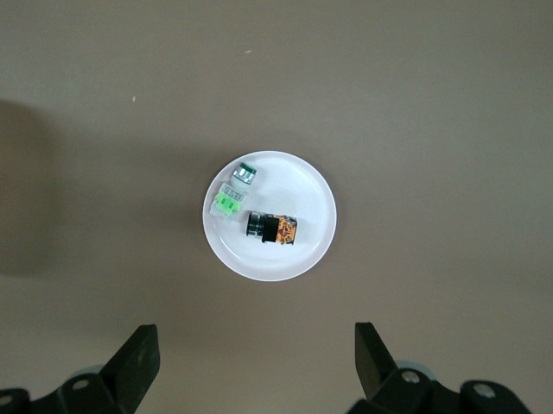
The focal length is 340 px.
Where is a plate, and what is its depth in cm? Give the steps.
Position in the image: (289, 187)
Edges: (203, 216), (335, 216)
Size in the image = 335 - 203 = 132 px
Real size ≈ 18.3 cm
Depth = focal length × real size / size in the image = 340 × 18.3 / 132 = 47.1 cm
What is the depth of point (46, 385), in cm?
53.9
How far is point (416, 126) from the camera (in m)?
0.450
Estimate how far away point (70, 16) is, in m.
0.434
